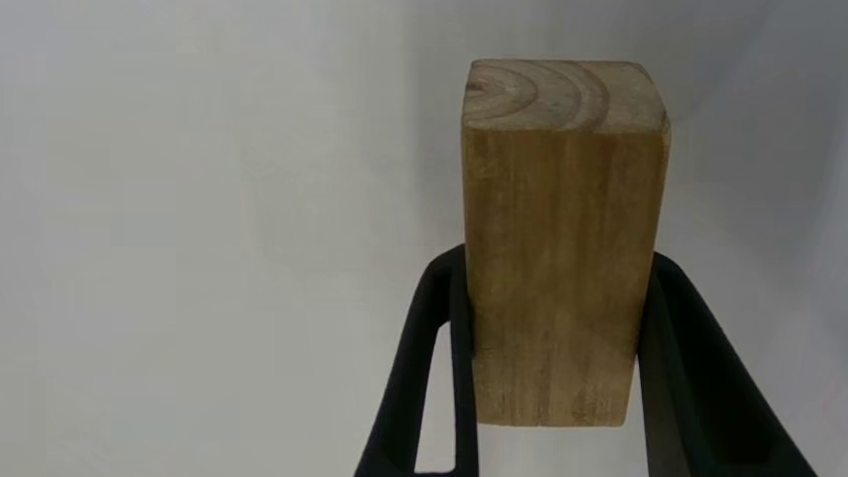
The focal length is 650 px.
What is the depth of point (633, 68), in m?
0.103
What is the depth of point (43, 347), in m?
0.184
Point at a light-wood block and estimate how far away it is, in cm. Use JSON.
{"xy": [564, 118], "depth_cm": 8.9}
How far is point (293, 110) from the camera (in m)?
0.137
